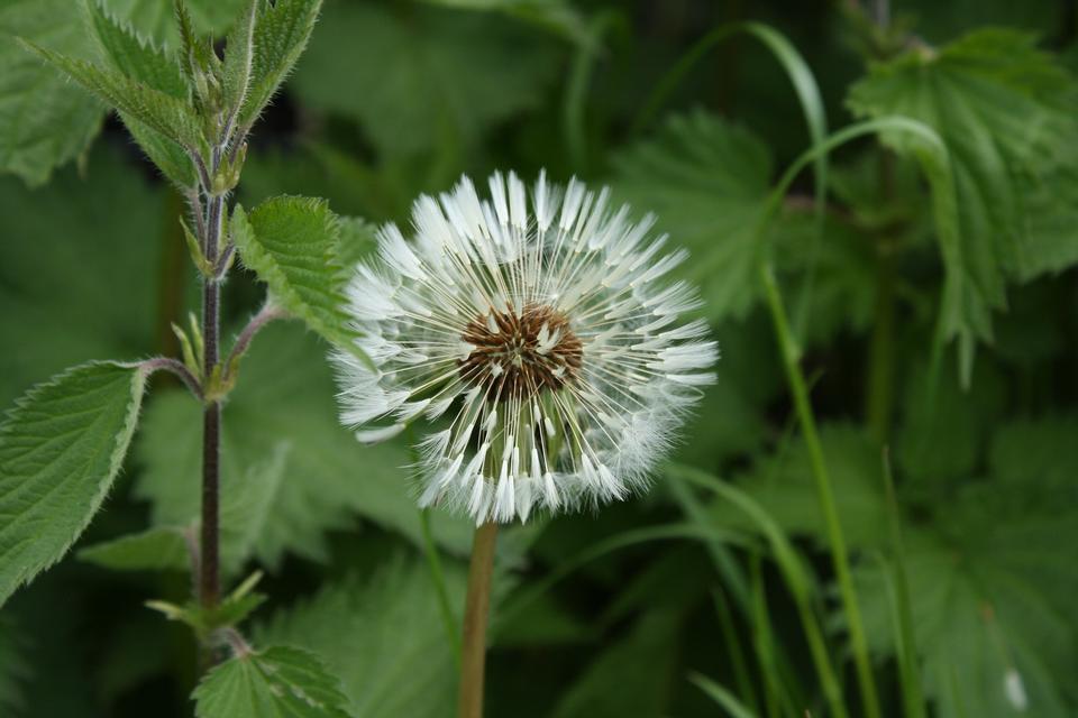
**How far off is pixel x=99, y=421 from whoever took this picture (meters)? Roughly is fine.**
0.19 meters

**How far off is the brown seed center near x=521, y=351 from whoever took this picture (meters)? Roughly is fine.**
0.20 meters

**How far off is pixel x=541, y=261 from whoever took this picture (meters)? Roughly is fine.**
0.21 meters

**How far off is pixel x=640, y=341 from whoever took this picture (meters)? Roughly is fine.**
0.21 meters

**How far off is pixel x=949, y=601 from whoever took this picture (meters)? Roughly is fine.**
0.30 meters

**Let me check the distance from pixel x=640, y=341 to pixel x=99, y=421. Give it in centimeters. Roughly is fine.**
6 centimeters

